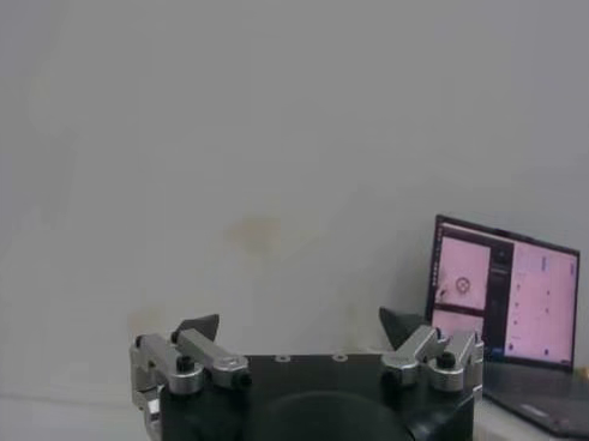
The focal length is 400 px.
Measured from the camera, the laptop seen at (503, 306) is 72.5 cm away.
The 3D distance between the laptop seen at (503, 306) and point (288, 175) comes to 45.8 cm.
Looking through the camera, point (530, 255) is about 75.7 cm away.
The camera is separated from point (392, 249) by 76.8 cm.
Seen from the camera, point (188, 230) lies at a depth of 66.4 cm.
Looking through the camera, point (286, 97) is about 71.6 cm away.
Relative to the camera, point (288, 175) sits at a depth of 71.3 cm.
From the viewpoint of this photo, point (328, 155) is 73.5 cm away.
